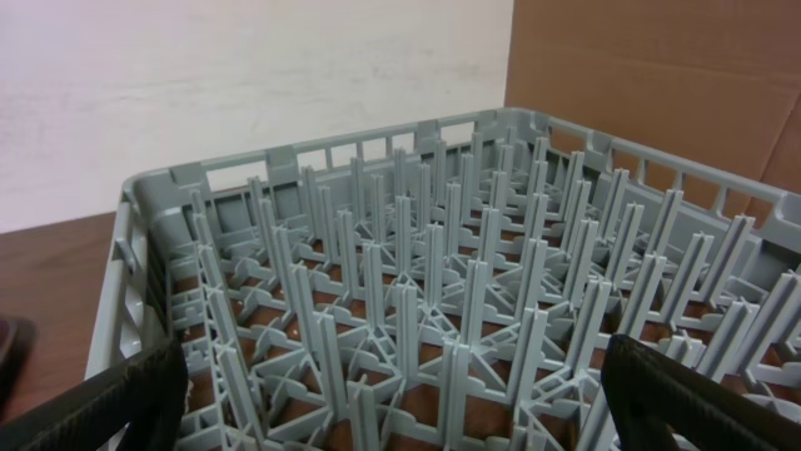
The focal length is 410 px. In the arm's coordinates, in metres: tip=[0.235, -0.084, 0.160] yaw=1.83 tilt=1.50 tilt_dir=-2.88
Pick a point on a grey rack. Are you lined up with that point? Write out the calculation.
Grey rack: pixel (484, 251)
Where the gripper would land if it went straight down: below the image
Error right in the image ≈ 0.069 m
Error up in the image ≈ 0.234 m
Image right, in the arm's axes = (cos(yaw), sin(yaw)) = (cos(1.83), sin(1.83)) = (-0.256, 0.967)
Image up, in the arm's axes = (-sin(yaw), cos(yaw)) = (-0.967, -0.256)
Move = error right · image right + error up · image up = 0.069 · (-0.256, 0.967) + 0.234 · (-0.967, -0.256) = (-0.244, 0.007) m
Goal = tip + move = (0.235, -0.084) + (-0.244, 0.007) = (-0.009, -0.077) m
Length of the move = √((-0.244)² + 0.007²) = 0.244 m
Lined up (within 0.02 m)? 0.244 ≥ 0.02, so no
